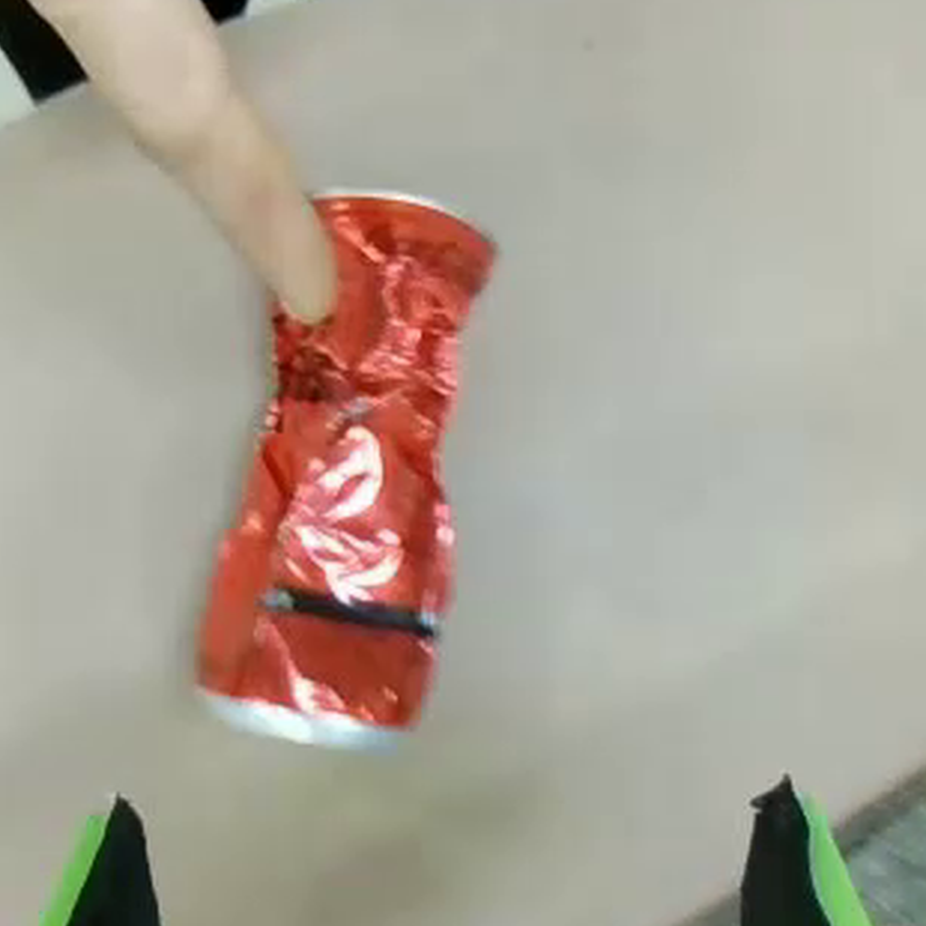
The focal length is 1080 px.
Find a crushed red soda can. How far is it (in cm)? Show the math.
Pixel: (347, 506)
Edge pixels: (297, 740), (410, 199)
Apparent span = sqrt((410 - 297)^2 + (740 - 199)^2) = 553 px
True span ≈ 12.1 cm
Depth = focal length * true span / apparent span = 1080 * 12.1 / 553 = 23.6 cm
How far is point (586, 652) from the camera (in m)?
0.285
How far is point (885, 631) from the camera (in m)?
0.294
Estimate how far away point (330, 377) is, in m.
0.240
